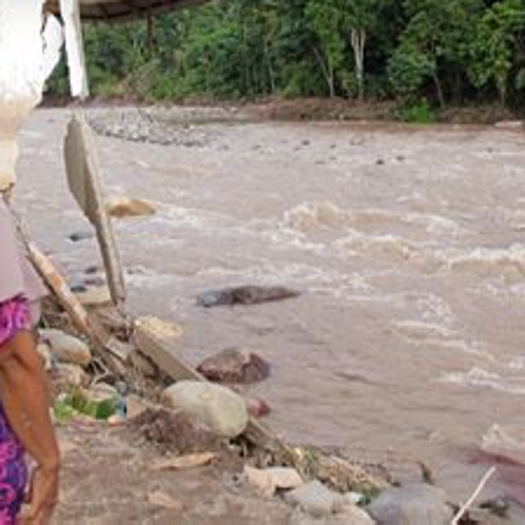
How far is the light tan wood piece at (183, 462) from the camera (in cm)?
439.1
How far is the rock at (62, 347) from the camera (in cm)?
623.0
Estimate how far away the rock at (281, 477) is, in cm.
442.6
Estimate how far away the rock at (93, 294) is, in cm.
818.8
